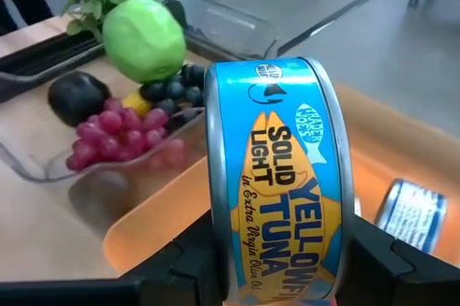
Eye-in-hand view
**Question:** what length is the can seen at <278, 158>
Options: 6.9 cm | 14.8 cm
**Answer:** 6.9 cm

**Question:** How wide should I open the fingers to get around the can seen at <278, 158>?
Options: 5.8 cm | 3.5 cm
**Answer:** 3.5 cm

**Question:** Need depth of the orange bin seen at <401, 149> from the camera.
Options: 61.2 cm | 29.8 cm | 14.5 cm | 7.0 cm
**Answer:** 29.8 cm

